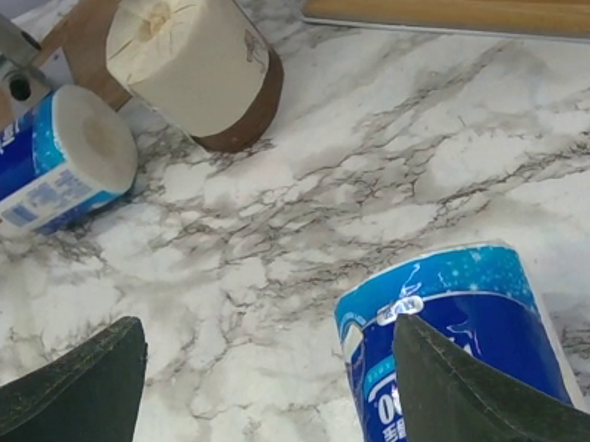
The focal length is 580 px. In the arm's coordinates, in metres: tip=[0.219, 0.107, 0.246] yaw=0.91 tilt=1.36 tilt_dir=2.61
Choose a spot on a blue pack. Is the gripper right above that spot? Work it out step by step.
Blue pack: at (472, 293)
Going straight down, the gripper lands at: (489, 440)
Gap right in the image ≈ 0.024 m, ignoring height (the point only appears left of the landing spot because of the viewpoint)
Gap up in the image ≈ 0.051 m
Image right, in the arm's axes = (cos(yaw), sin(yaw)) = (cos(0.91), sin(0.91)) = (0.614, 0.790)
Image up, in the arm's axes = (-sin(yaw), cos(yaw)) = (-0.790, 0.614)
Move = gap right × image right + gap up × image up = 0.024 × (0.614, 0.790) + 0.051 × (-0.790, 0.614) = (-0.026, 0.050) m
New position = tip + move = (0.219, 0.107) + (-0.026, 0.050) = (0.193, 0.157) m
Length of the move = √((-0.026)² + 0.050²) = 0.056 m
Lined up (within 0.02 m)? 0.056 ≥ 0.02, so no
